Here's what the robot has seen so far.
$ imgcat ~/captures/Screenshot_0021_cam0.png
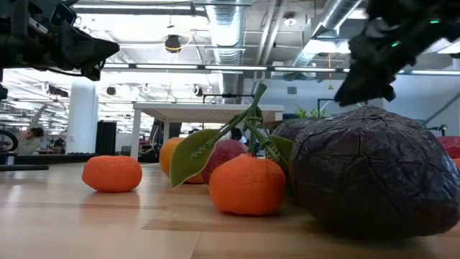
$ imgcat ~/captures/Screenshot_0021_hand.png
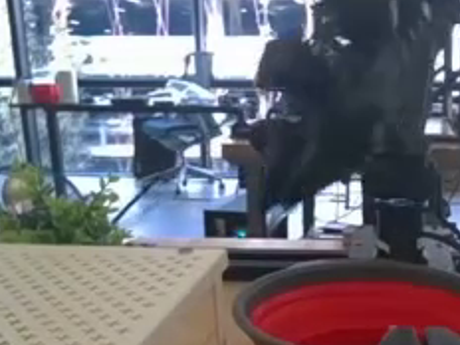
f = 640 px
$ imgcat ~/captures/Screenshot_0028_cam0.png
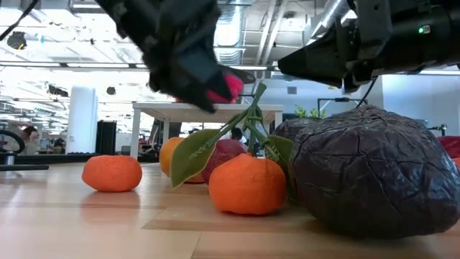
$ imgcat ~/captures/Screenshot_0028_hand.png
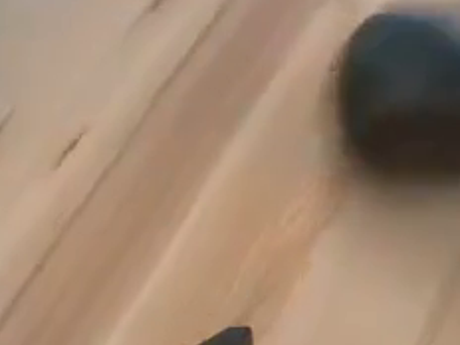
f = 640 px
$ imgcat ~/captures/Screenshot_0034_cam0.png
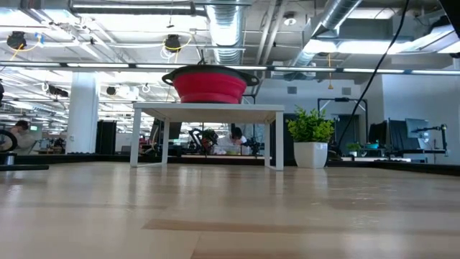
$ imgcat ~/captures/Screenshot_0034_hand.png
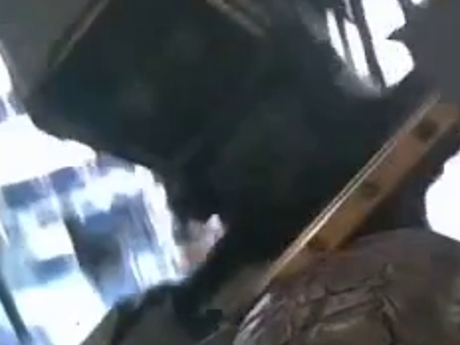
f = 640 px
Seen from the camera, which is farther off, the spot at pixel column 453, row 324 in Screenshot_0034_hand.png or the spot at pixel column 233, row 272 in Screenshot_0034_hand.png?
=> spot at pixel column 233, row 272 in Screenshot_0034_hand.png
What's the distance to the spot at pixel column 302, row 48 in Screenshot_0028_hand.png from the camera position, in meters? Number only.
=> 0.26
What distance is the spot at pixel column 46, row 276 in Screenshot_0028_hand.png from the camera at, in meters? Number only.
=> 0.22
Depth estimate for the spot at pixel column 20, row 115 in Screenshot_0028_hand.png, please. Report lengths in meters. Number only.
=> 0.25
